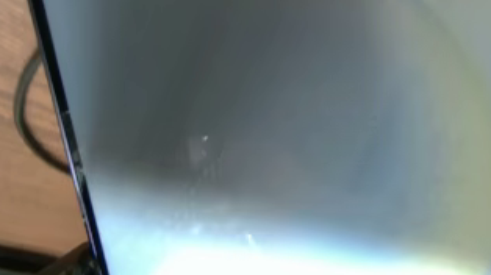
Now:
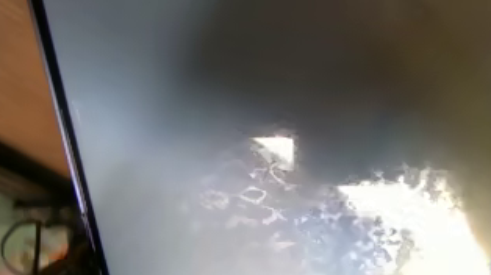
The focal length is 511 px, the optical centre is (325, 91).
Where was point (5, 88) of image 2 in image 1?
[9, 199]
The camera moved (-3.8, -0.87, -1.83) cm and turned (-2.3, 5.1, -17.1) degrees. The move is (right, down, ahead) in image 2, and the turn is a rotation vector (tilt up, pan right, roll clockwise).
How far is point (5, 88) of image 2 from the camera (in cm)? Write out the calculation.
Same point in image 1: (9, 199)
Lens distortion: small
Without the rotation = (9, 199) rotated by (2.3, -5.1, 17.1) degrees = (-72, 74)
Parallax in x = -72 − 5 = -77 px
Pixels from centre = -72 − 325 = -397 px
Depth = (focal length × move right − pixels from centre × move ahead) ÷ parallax = (511 × (-3.8) − (-397) × (-1.83)) ÷ (-77) = (-1941.8 − 726.51) ÷ (-77) = -2668.31 ÷ (-77) = 34.7 cm
